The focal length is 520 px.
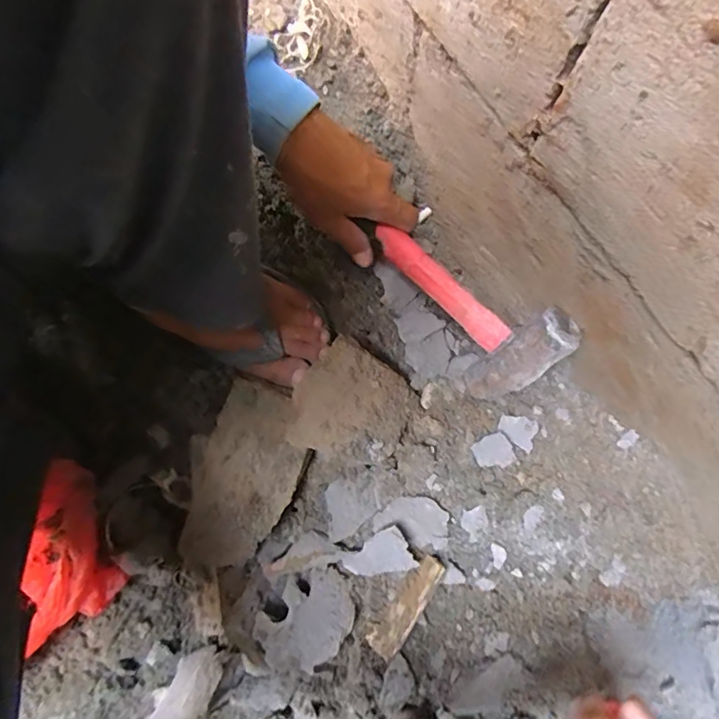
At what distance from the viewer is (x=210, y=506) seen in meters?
0.516

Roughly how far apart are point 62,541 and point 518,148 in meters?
0.546

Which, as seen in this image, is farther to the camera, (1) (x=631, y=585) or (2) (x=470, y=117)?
(1) (x=631, y=585)

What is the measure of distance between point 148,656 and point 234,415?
11.70 inches

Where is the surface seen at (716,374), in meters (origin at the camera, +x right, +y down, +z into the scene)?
(0.223, 0.010, 0.324)

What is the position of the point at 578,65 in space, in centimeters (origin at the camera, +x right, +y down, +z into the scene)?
(12.2, -16.4, 28.9)

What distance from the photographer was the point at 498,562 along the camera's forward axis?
471 mm

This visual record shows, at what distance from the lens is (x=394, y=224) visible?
0.444 metres

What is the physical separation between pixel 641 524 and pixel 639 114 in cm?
33.5

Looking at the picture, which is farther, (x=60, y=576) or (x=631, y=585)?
(x=60, y=576)

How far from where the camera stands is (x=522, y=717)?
0.465 m

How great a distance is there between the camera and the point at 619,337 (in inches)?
15.58

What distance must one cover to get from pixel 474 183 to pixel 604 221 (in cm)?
15.4

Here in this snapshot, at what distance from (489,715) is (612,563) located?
17.5cm

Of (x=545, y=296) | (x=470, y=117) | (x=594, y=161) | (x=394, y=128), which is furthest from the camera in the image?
(x=394, y=128)

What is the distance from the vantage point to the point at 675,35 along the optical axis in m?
0.232

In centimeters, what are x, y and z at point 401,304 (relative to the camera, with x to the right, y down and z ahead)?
(4.2, -5.5, 51.8)

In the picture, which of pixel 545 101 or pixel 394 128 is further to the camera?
pixel 394 128

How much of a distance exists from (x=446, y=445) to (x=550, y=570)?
151 mm

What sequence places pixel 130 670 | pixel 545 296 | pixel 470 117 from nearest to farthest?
pixel 470 117
pixel 545 296
pixel 130 670

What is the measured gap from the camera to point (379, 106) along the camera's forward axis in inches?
20.40

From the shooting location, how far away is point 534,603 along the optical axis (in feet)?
1.580

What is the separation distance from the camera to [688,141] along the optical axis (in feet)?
0.833
